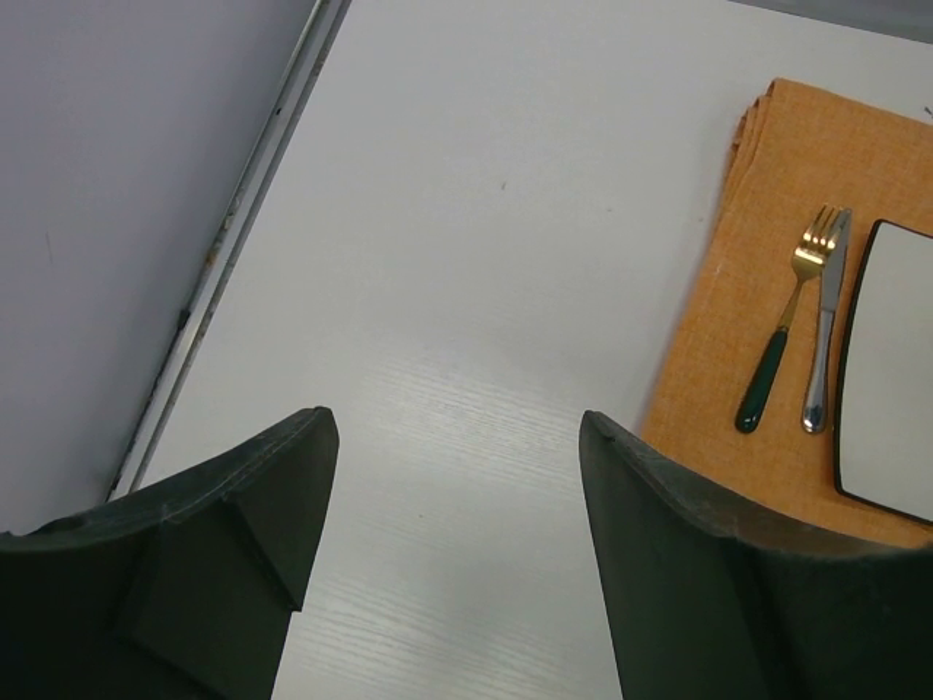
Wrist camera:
Side offset from my fingertips to the plain silver knife seen at column 821, row 328, in inches? Use signs: + is left. -10.4
camera to the plain silver knife seen at column 821, row 328 distance pls
Report lengths in inches. 16.8
